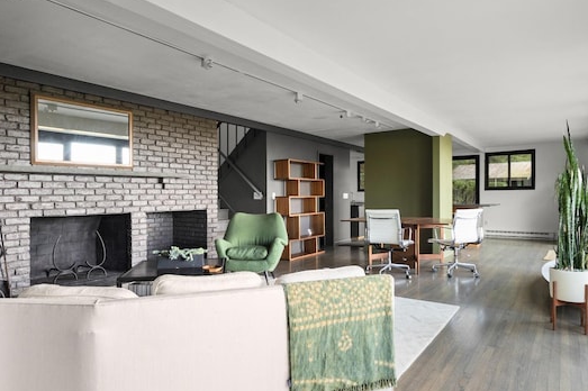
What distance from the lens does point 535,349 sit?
2.82m

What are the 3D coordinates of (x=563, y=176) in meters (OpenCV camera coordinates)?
(2.25, -0.15, 3.39)

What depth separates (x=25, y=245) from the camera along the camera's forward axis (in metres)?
4.23

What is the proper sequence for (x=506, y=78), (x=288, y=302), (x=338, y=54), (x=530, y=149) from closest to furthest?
(x=288, y=302) → (x=338, y=54) → (x=506, y=78) → (x=530, y=149)

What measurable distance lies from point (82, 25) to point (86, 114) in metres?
1.88

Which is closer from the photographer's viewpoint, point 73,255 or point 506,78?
point 506,78

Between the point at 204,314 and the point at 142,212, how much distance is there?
3.88 m

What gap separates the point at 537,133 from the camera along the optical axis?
8.04m

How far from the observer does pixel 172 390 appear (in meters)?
1.68

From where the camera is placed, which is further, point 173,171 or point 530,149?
point 530,149

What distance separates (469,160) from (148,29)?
30.7 feet

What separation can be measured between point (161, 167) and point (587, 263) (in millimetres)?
4799

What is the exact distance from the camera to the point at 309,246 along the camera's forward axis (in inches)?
307

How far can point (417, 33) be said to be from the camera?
3.19 m

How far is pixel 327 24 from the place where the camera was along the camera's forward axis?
10.0 feet

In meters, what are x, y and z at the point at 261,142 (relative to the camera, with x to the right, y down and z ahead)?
(-0.57, -0.94, 7.32)

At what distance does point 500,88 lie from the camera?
4761 millimetres

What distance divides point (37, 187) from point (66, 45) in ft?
5.49

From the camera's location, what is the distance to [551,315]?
3447mm

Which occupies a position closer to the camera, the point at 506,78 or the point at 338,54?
the point at 338,54

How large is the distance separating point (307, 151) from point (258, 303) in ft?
21.6

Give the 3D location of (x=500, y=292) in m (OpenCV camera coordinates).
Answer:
(2.28, 1.07, 4.45)

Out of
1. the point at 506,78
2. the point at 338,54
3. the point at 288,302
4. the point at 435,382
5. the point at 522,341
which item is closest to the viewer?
the point at 288,302
